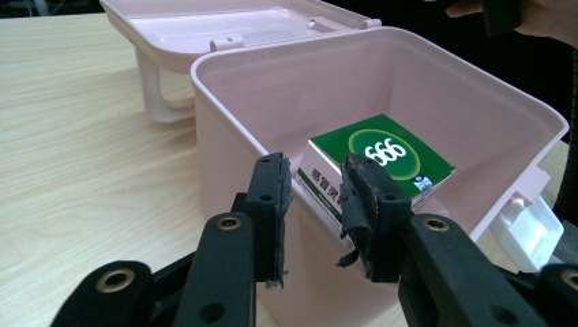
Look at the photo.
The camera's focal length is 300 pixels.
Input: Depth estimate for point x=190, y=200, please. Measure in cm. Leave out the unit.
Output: 24.8
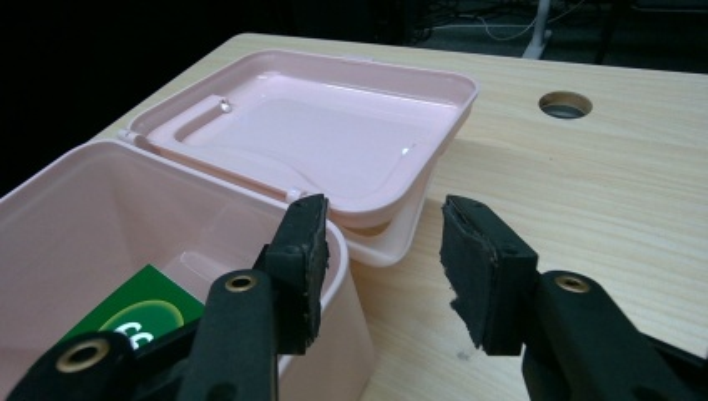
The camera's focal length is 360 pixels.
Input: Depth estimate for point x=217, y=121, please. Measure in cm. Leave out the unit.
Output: 29.6
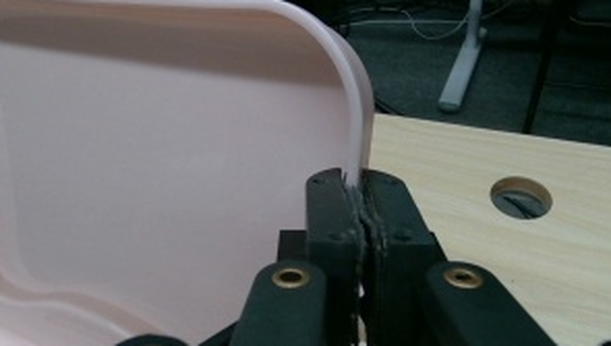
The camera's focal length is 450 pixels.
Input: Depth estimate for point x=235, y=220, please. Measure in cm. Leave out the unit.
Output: 15.9
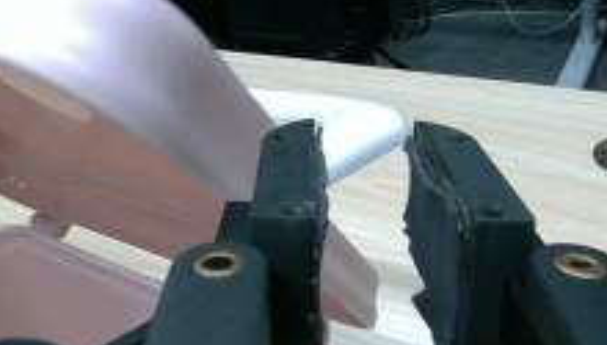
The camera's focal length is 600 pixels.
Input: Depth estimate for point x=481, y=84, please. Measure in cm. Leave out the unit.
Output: 54.9
